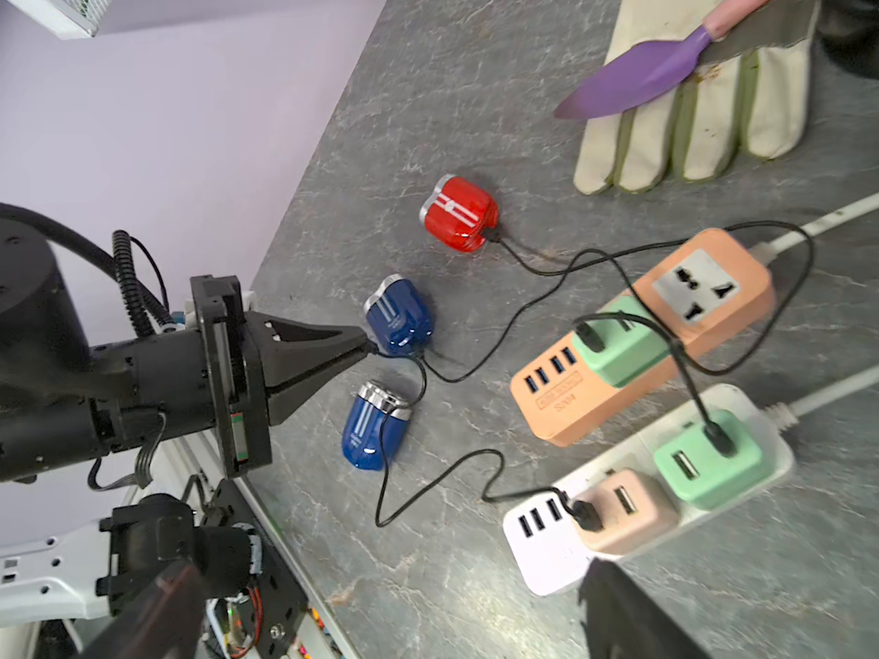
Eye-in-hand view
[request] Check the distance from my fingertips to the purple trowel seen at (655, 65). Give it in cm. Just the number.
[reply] 40.3
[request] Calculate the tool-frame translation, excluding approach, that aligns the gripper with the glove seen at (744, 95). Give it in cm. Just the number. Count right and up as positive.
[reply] [23.5, 7.2]
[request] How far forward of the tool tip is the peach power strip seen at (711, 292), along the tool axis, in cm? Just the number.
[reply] 19.2
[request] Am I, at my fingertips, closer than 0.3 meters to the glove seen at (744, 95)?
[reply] no
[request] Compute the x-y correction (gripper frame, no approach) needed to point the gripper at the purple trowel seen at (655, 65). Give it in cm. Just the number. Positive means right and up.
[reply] [19.8, 8.8]
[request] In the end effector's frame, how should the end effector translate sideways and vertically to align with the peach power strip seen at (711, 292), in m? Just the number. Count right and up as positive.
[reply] [0.185, -0.021]
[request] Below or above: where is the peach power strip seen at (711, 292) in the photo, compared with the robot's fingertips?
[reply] above
